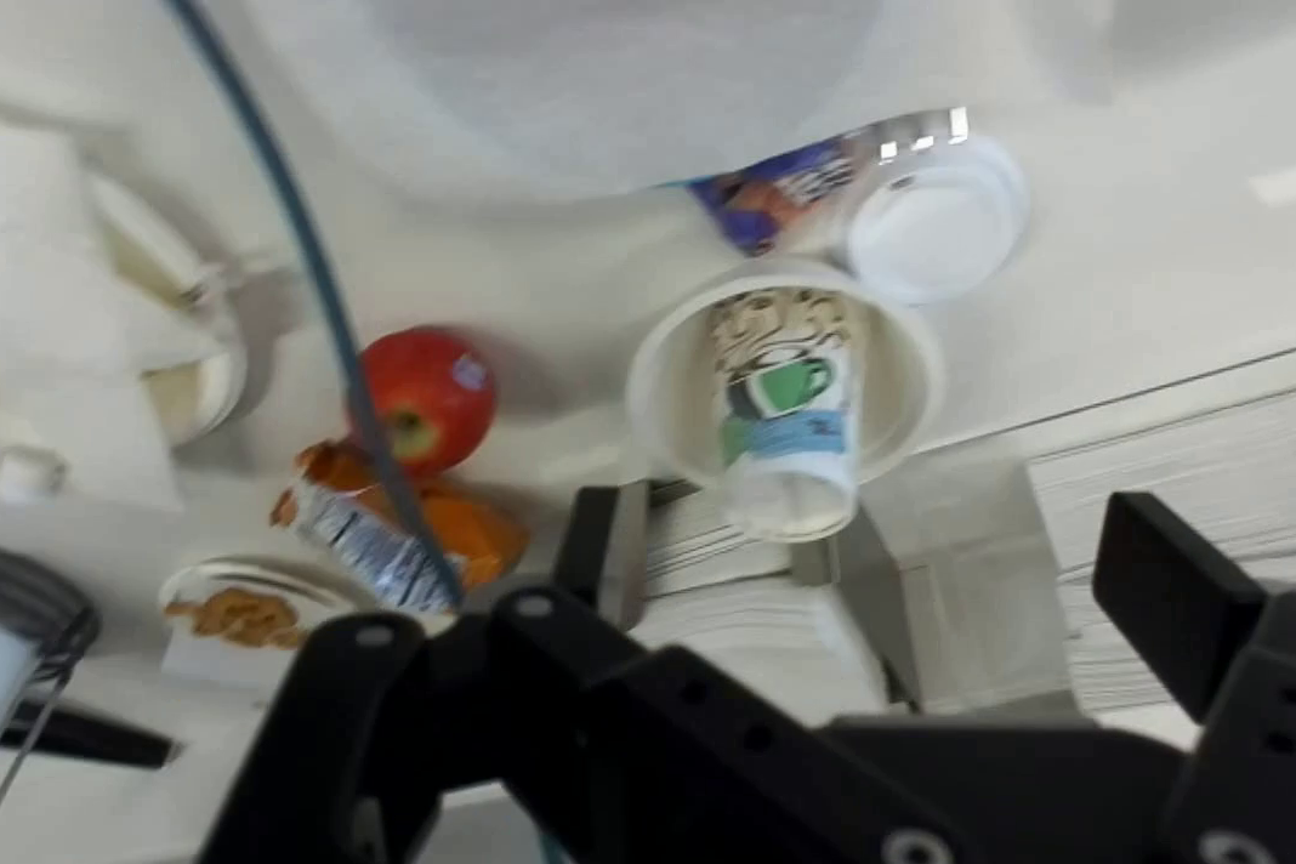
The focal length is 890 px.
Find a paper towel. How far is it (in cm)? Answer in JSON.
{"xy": [516, 101], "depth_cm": 31.8}
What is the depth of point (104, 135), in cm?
40.0
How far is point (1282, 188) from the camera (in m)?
0.42
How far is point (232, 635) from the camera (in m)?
0.68
